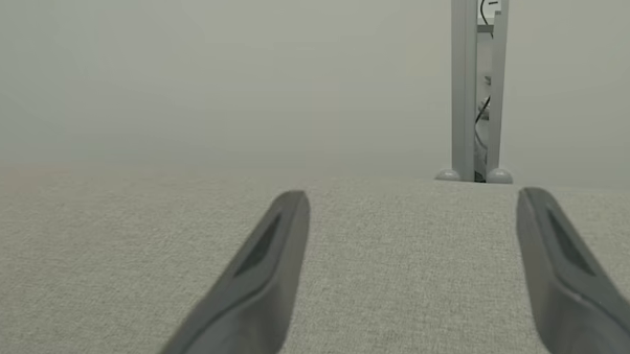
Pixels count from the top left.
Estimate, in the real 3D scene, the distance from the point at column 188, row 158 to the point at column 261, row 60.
0.22 m.
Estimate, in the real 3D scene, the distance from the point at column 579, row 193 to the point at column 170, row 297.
0.33 m.
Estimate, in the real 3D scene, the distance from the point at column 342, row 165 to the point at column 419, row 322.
0.52 m.
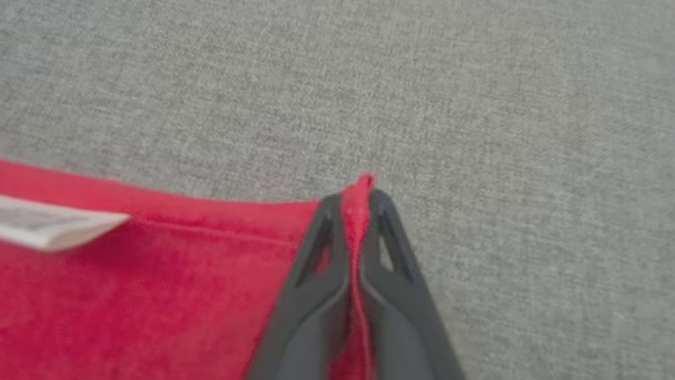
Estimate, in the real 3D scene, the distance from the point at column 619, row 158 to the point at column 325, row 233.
0.08 m.
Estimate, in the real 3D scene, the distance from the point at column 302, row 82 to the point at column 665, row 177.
0.09 m.
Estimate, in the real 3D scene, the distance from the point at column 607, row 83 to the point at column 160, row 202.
0.12 m.
